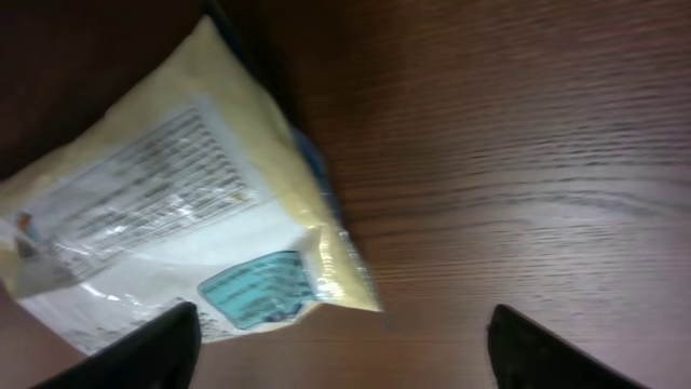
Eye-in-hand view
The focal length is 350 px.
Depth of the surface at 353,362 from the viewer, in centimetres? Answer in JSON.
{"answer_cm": 21.3}
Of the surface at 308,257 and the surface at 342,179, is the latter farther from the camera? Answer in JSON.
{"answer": true}
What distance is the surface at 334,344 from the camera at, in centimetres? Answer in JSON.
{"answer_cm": 20.7}
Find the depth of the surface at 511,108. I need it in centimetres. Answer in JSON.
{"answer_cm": 13.0}
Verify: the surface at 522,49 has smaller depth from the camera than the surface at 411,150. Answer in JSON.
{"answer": true}
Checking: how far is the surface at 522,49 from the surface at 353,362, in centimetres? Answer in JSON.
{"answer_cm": 18.7}
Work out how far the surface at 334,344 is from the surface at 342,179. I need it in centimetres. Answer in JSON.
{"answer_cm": 10.9}
